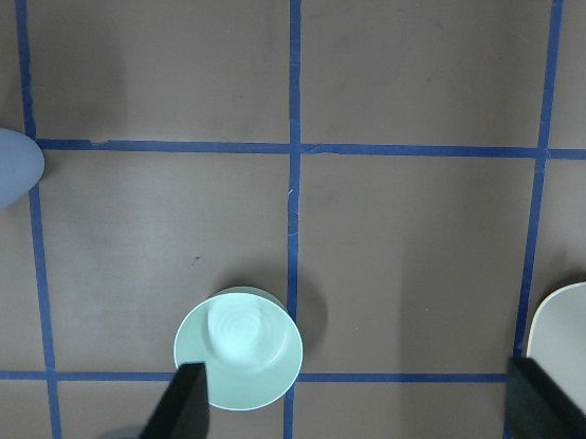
<question>hmm, the mint-green bowl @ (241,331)... left of my hand or right? Tell me briefly.</question>
<answer>Left.</answer>
<question>How far past the fingertips, in the pointing direction, is the mint-green bowl? Answer in millimetres. Tell me briefly.</question>
<answer>324 mm or so.</answer>
